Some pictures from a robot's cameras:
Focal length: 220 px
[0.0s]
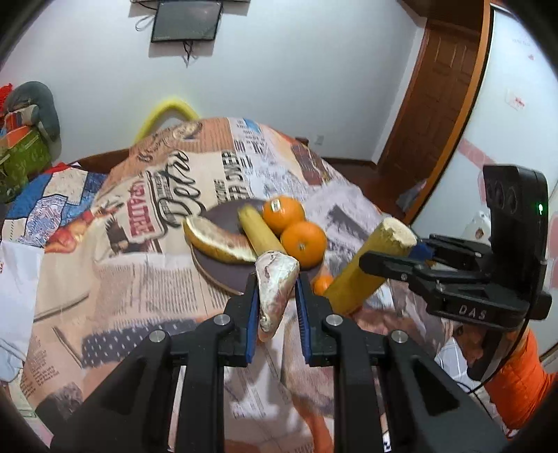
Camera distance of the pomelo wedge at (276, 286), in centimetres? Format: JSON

{"estimate_cm": 10.4}

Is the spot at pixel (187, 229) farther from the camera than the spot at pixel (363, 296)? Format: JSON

{"estimate": true}

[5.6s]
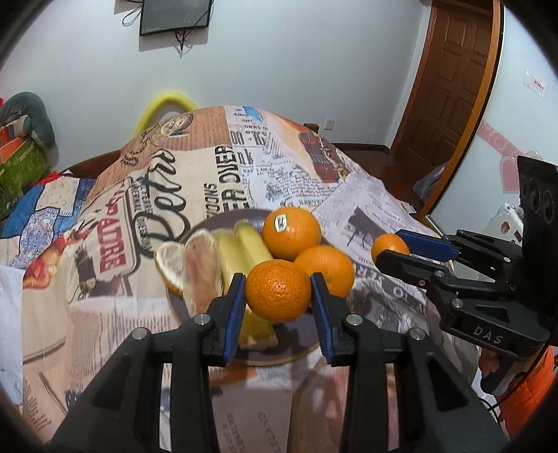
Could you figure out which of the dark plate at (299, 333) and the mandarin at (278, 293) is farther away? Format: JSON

{"estimate": "dark plate"}

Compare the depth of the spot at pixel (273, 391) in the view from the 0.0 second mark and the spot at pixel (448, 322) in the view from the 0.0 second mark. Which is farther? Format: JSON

{"estimate": "spot at pixel (448, 322) in the view from the 0.0 second mark"}

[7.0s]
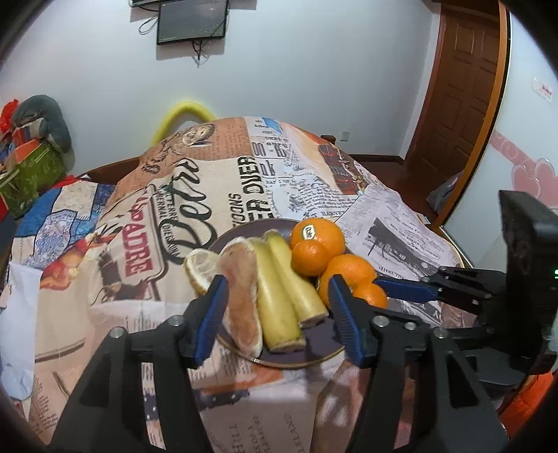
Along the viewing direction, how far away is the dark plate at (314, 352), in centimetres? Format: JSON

{"estimate_cm": 17.6}

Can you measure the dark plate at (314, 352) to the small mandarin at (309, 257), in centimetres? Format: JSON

{"estimate_cm": 9.2}

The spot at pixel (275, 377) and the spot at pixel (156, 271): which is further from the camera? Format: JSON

{"estimate": "spot at pixel (156, 271)"}

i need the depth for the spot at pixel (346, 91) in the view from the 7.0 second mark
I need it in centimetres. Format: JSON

{"estimate_cm": 138.5}

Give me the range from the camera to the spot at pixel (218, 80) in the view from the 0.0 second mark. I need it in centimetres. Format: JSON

{"estimate_cm": 113.8}

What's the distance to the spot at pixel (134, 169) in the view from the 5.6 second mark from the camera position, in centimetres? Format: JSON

{"estimate_cm": 39.9}

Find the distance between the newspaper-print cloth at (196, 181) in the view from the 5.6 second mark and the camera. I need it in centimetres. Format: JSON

{"estimate_cm": 36.0}

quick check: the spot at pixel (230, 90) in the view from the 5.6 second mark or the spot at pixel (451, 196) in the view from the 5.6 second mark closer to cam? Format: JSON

{"estimate": "spot at pixel (451, 196) in the view from the 5.6 second mark"}

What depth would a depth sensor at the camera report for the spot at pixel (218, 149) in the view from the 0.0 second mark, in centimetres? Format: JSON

{"estimate_cm": 52.8}

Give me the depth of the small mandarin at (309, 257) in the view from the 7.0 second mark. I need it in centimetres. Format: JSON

{"estimate_cm": 19.5}

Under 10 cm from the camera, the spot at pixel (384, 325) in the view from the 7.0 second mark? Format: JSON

{"estimate": true}

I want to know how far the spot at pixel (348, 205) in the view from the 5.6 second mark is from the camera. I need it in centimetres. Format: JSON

{"estimate_cm": 34.8}

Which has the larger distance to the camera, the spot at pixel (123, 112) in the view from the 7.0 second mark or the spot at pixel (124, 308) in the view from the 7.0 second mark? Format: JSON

{"estimate": "spot at pixel (123, 112) in the view from the 7.0 second mark"}

